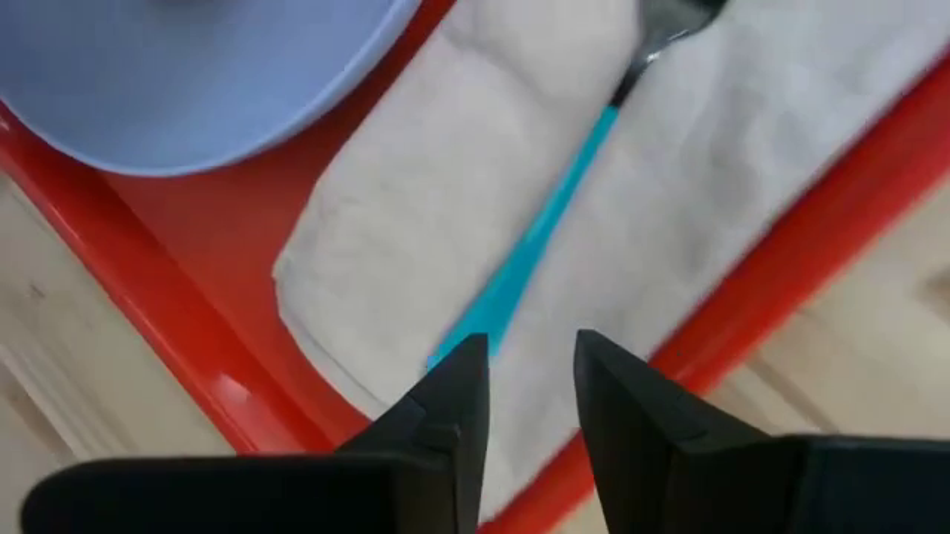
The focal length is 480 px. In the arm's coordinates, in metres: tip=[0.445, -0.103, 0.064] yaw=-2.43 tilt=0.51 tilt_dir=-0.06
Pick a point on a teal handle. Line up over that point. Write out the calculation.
Teal handle: pixel (538, 235)
Spot straight below the gripper: (578, 321)
Gap right in the image ≈ -0.013 m
Gap up in the image ≈ 0.029 m
Image right, in the arm's axes = (cos(yaw), sin(yaw)) = (cos(-2.43), sin(-2.43)) = (-0.757, -0.653)
Image up, in the arm's axes = (-sin(yaw), cos(yaw)) = (0.653, -0.757)
Move = gap right * image right + gap up * image up = -0.013 * (-0.757, -0.653) + 0.029 * (0.653, -0.757) = (0.029, -0.013) m
Goal = tip + move = (0.445, -0.103) + (0.029, -0.013) = (0.474, -0.116) m
Distance to move = sqrt(0.029^2 + (-0.013)^2) = 0.032 m
Lined up to begin with (within 0.02 m)? 0.032 >= 0.02, so no
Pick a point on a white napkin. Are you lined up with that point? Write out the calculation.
White napkin: pixel (431, 193)
Spot straight below the gripper: (578, 321)
Gap right in the image ≈ -0.050 m
Gap up in the image ≈ 0.043 m
Image right, in the arm's axes = (cos(yaw), sin(yaw)) = (cos(-2.43), sin(-2.43)) = (-0.757, -0.653)
Image up, in the arm's axes = (-sin(yaw), cos(yaw)) = (0.653, -0.757)
Move = gap right * image right + gap up * image up = -0.050 * (-0.757, -0.653) + 0.043 * (0.653, -0.757) = (0.066, 0.000) m
Goal = tip + move = (0.445, -0.103) + (0.066, 0.000) = (0.511, -0.103) m
Distance to move = sqrt(0.066^2 + 0.000^2) = 0.066 m
Lined up (within 0.02 m)? 0.066 >= 0.02, so no
